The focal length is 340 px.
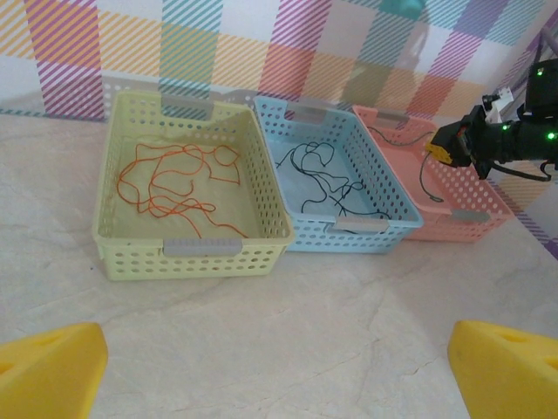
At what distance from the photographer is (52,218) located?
1.357 ft

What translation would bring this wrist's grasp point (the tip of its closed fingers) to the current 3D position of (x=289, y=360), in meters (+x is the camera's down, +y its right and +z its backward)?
(0.127, 0.016, -0.279)

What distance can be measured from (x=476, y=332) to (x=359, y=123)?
0.60 meters

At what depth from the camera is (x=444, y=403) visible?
38.4 cm

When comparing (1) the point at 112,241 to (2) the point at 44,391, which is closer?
(2) the point at 44,391

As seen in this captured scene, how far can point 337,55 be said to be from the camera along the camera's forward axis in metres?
0.63

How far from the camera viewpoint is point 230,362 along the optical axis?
353 mm

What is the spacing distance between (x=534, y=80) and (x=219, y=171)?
46.0cm

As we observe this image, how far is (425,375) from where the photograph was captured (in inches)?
15.86

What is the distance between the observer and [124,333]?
344 mm

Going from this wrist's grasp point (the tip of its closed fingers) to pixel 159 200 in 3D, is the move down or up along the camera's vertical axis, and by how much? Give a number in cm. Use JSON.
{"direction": "up", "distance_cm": 5.0}

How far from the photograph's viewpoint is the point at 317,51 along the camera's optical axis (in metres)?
0.61

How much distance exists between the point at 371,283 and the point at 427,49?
19.15 inches

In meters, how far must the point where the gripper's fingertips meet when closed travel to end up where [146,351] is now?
0.29

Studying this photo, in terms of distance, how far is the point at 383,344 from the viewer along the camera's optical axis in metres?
0.42

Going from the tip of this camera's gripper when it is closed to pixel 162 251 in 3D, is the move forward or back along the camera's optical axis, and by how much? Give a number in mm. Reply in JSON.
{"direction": "forward", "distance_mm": 242}

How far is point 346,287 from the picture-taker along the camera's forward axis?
1.519 feet

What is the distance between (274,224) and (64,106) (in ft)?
1.36

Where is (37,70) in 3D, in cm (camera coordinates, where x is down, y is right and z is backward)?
(-21.3, -36.0, -51.4)

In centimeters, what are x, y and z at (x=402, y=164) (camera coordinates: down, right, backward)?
(-10.0, 27.8, -73.9)

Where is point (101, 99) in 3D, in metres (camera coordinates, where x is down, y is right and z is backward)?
(-0.186, -0.290, -0.571)

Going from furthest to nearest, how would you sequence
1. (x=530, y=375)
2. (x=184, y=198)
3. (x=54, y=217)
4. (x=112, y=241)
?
(x=184, y=198)
(x=54, y=217)
(x=112, y=241)
(x=530, y=375)

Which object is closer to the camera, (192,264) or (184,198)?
(192,264)

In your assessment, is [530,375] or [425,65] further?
[425,65]

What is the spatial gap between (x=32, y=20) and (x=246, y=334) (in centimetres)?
51.1

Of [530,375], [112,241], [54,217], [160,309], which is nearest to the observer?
[530,375]

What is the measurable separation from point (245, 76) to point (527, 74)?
632mm
